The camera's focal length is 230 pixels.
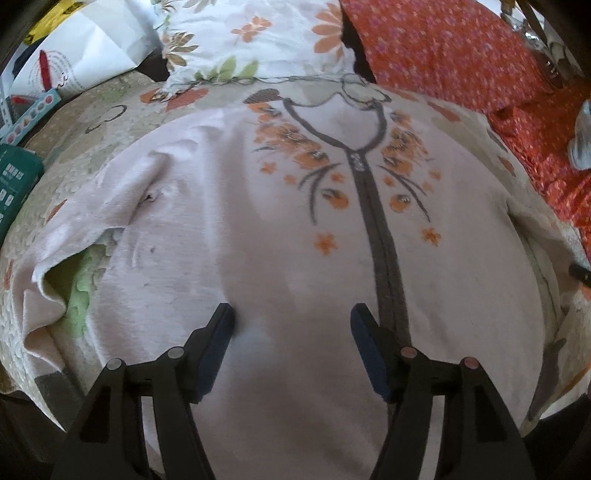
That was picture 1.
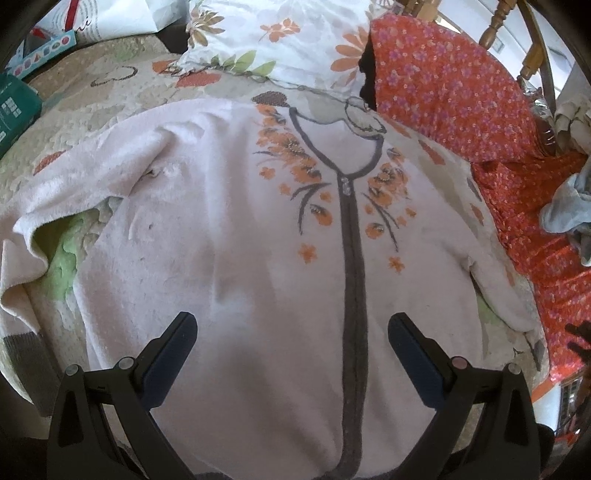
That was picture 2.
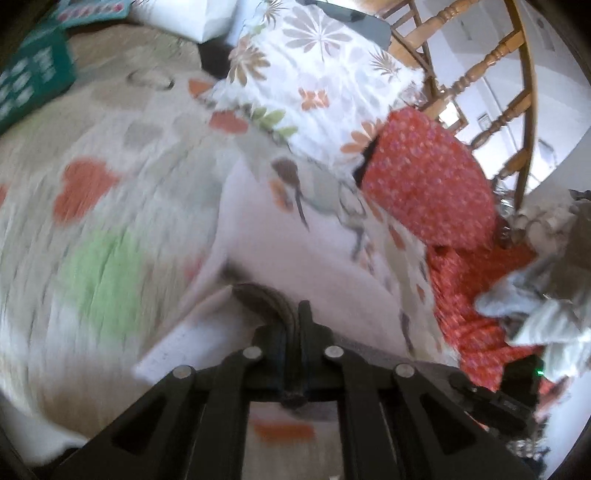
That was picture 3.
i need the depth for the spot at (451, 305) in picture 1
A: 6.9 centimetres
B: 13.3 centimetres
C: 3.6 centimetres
B
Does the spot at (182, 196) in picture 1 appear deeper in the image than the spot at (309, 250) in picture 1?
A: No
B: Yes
B
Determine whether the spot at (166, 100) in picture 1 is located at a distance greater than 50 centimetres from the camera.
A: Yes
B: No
B
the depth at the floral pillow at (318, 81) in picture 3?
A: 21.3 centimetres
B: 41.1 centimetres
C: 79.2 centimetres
B
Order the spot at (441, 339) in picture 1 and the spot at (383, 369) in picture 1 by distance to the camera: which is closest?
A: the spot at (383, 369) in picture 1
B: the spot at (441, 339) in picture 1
A
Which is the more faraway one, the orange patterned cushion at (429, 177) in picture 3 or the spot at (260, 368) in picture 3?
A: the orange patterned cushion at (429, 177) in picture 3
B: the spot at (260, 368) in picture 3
A
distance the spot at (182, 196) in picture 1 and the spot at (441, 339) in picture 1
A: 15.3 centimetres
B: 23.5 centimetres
B
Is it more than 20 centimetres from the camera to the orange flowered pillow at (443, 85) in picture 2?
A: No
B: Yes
B
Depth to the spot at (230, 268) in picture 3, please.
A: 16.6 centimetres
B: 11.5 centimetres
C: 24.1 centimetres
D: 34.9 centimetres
C
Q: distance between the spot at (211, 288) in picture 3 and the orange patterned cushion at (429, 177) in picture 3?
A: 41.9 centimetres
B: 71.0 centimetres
B
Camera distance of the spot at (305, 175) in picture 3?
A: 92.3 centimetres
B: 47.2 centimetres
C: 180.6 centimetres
B
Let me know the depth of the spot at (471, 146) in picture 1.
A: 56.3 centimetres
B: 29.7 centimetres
B
